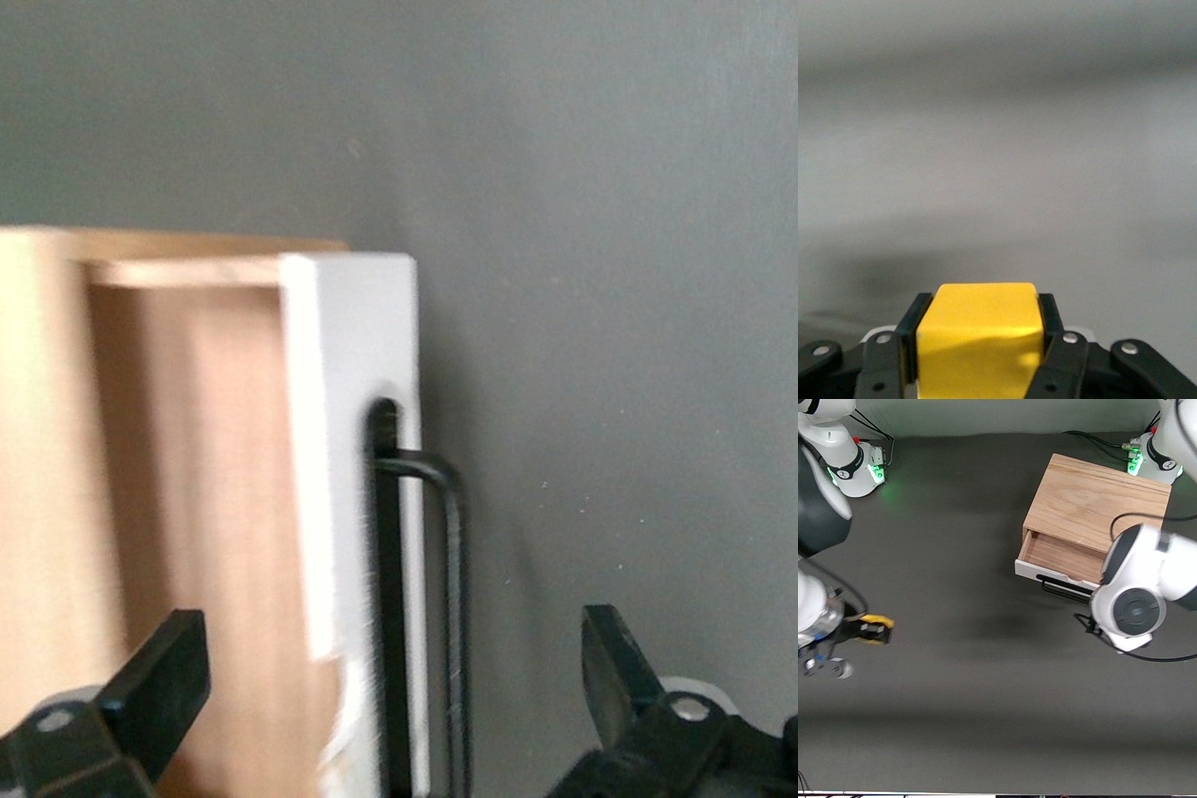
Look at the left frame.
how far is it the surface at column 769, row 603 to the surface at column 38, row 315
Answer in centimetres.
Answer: approx. 37.2cm
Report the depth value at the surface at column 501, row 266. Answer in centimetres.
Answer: approx. 36.9cm
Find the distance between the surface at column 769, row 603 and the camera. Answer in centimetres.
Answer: approx. 33.9cm
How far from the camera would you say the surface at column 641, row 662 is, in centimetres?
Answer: approx. 11.9cm
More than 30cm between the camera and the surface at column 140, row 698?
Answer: no
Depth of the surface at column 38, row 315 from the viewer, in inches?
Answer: approx. 8.9in
